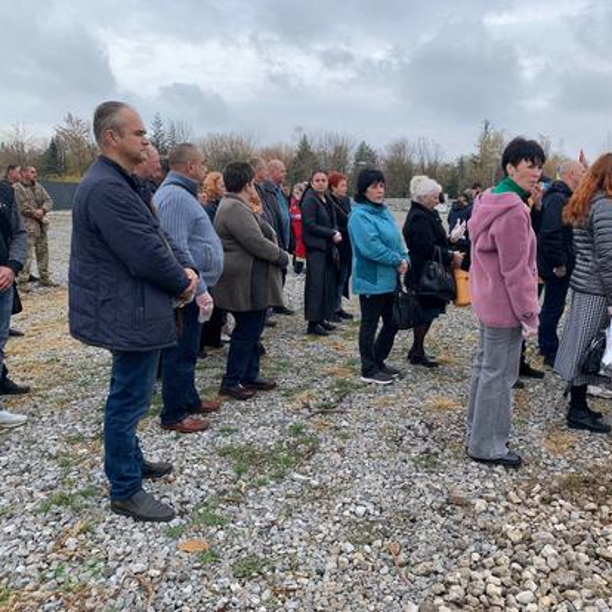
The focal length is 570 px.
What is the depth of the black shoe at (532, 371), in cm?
625.8
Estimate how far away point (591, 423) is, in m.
4.945
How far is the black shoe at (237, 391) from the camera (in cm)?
555.1
